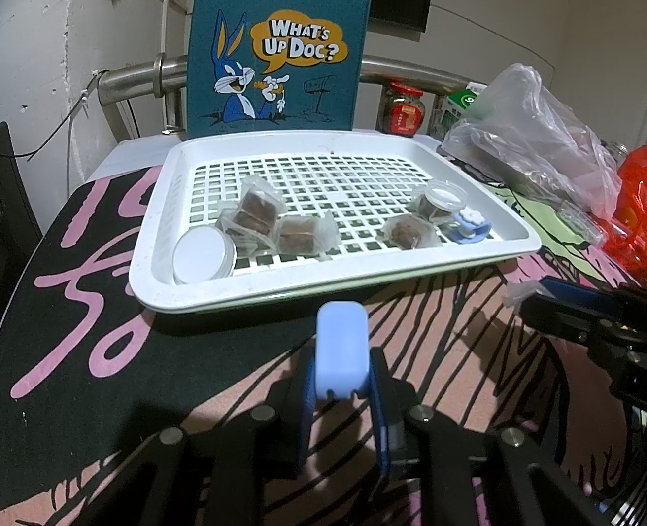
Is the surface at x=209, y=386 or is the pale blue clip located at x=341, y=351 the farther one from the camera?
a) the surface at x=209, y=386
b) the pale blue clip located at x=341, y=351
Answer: a) the surface at x=209, y=386
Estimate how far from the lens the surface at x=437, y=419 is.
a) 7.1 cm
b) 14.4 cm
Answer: a) 7.1 cm
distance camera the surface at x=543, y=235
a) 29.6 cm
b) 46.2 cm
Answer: a) 29.6 cm
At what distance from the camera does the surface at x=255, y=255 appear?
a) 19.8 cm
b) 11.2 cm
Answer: a) 19.8 cm
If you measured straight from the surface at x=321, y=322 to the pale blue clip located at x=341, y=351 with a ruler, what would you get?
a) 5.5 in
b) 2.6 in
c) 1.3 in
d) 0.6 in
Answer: d) 0.6 in
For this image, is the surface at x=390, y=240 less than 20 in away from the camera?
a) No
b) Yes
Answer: b) Yes
